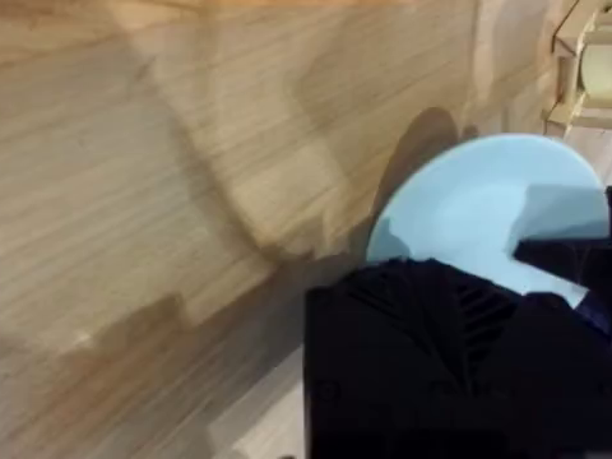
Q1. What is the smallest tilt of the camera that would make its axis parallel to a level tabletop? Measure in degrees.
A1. 36

